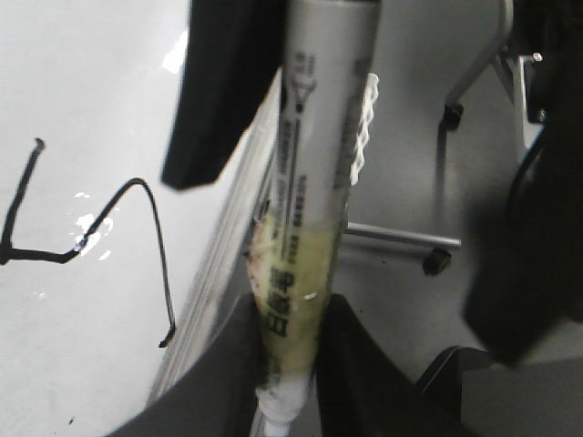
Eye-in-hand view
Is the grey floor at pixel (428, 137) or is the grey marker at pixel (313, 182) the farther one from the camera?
grey floor
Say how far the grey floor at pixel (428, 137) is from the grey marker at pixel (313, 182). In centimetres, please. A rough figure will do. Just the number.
139
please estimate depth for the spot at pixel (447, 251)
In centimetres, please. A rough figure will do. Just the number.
117
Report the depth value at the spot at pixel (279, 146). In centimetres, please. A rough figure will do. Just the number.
7
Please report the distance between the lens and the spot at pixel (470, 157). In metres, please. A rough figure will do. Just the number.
1.34
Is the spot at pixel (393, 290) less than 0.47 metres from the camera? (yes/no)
no
